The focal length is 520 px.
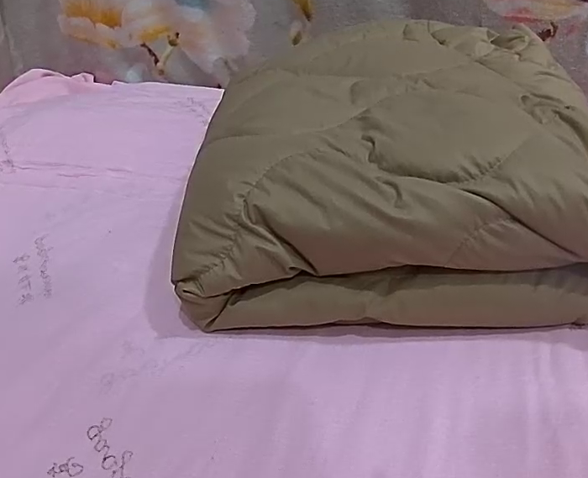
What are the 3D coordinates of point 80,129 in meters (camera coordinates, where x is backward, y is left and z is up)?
(-0.484, 0.210, 0.118)

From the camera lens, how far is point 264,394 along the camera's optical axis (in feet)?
0.66

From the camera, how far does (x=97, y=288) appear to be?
290mm

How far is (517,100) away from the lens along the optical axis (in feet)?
0.88

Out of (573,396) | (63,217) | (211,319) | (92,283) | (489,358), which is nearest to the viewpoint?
(573,396)

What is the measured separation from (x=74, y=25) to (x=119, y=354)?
57.5 cm

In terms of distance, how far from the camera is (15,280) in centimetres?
31.0

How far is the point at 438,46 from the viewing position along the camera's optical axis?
347mm

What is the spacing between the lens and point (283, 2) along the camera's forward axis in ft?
1.86

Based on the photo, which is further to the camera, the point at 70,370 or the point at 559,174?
the point at 70,370

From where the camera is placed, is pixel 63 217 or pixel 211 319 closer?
pixel 211 319

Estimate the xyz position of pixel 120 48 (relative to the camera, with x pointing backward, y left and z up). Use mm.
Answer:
(-641, 224, 268)

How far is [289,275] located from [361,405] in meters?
0.07

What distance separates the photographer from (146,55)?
642mm

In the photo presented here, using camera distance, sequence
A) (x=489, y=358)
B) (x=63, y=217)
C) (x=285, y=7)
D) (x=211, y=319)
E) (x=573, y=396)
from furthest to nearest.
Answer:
1. (x=285, y=7)
2. (x=63, y=217)
3. (x=211, y=319)
4. (x=489, y=358)
5. (x=573, y=396)

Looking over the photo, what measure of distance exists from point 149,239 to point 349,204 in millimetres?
179

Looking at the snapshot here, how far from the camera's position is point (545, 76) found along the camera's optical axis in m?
0.30

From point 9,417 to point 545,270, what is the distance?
0.25 m

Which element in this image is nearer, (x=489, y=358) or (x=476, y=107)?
(x=489, y=358)

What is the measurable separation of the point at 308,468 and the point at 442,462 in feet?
0.15

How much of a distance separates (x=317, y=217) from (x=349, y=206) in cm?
1.4

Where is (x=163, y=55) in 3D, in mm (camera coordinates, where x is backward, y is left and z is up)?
(-640, 164, 248)

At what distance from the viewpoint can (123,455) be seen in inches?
6.86
